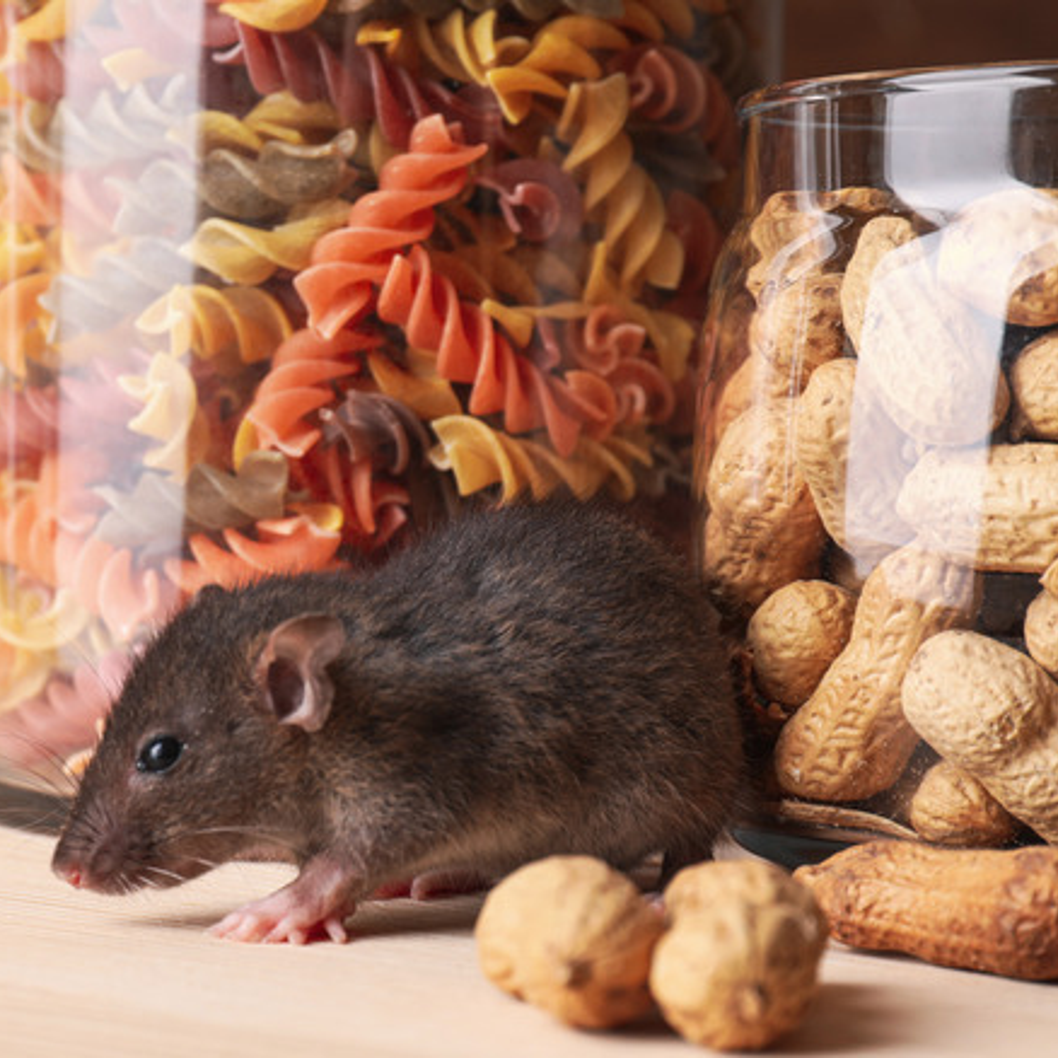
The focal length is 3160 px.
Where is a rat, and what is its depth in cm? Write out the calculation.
Pixel: (421, 725)
Endpoints: (73, 798), (730, 653)
Size in pixels = sqrt((730 - 73)**2 + (798 - 653)**2) = 673 px
True size ~ 9.5 cm
Depth = focal length * true size / size in pixels = 3160 * 9.5 / 673 = 44.6 cm
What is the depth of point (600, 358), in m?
0.50
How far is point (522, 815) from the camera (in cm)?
44.2
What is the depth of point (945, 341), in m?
0.43
